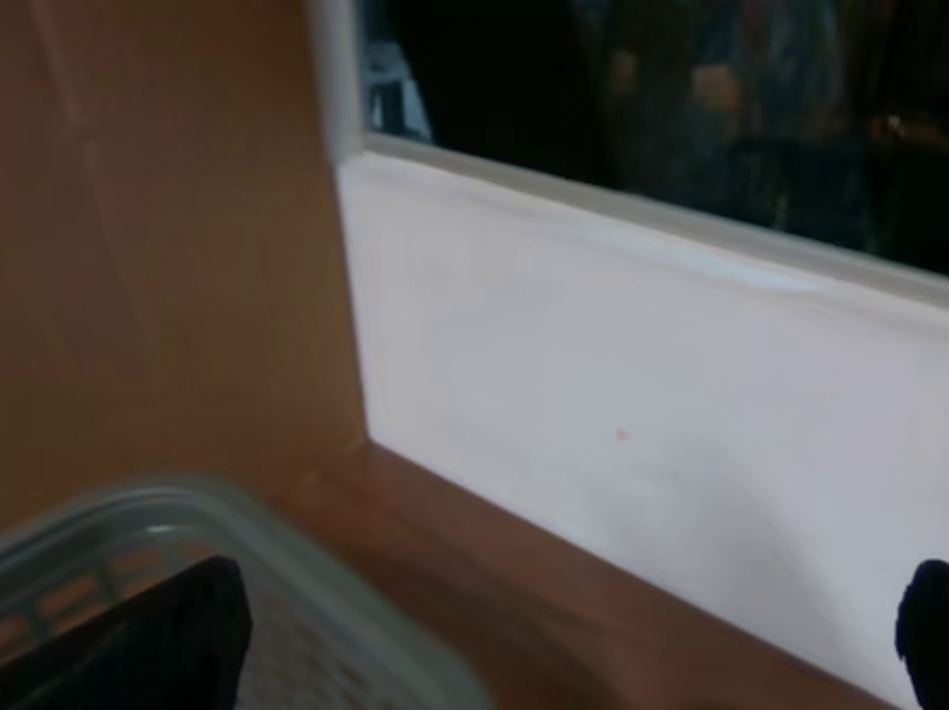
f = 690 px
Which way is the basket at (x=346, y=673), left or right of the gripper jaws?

Left, as far as I can tell.

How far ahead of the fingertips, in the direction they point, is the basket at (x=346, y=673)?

6.8 inches more.

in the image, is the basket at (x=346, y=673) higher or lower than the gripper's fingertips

The basket at (x=346, y=673) is lower in the image.

